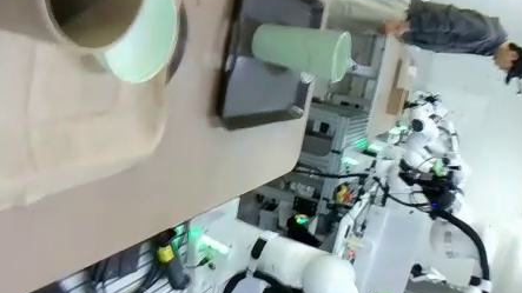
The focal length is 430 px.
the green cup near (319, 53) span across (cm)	8
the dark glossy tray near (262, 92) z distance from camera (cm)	84
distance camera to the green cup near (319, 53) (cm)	69
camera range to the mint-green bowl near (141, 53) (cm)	44
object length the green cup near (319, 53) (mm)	178
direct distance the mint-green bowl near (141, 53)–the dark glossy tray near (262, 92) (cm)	41
